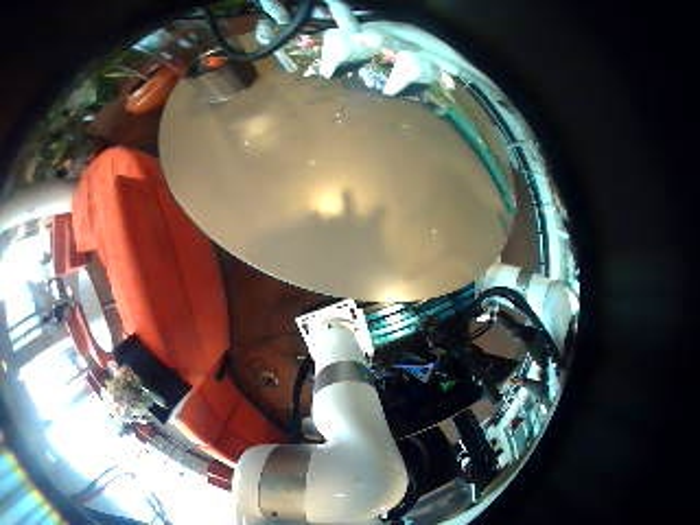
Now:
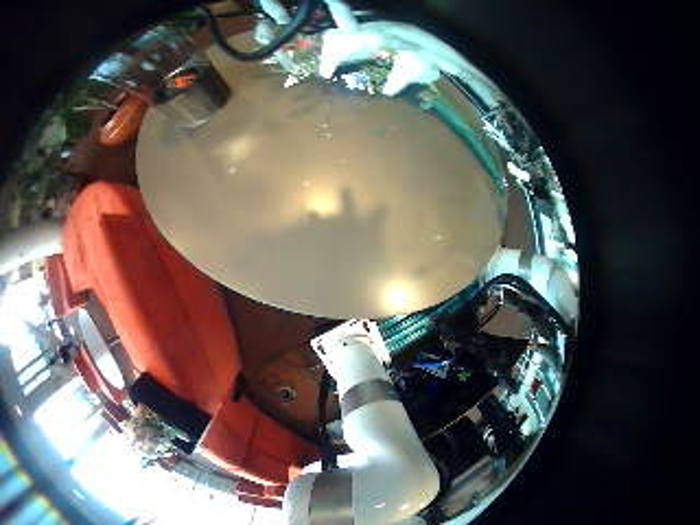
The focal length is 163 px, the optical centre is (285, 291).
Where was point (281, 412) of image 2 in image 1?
[261, 397]
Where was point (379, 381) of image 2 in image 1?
[356, 364]
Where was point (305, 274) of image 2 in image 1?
[300, 248]
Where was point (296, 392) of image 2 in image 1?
[278, 380]
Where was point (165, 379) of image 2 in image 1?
[152, 343]
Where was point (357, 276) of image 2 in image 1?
[350, 258]
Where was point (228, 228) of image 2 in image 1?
[236, 196]
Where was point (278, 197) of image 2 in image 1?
[287, 174]
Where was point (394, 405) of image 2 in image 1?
[368, 389]
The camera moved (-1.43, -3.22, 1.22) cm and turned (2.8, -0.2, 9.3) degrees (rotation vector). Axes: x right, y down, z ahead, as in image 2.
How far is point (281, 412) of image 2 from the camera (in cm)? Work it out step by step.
Same point in image 1: (261, 397)
Lens distortion: too large to triangulate
Depth by eye ≈ 138.2 cm
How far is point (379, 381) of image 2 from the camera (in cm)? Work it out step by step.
Same point in image 1: (356, 364)
Lens distortion: too large to triangulate
Depth by eye ≈ 20.3 cm
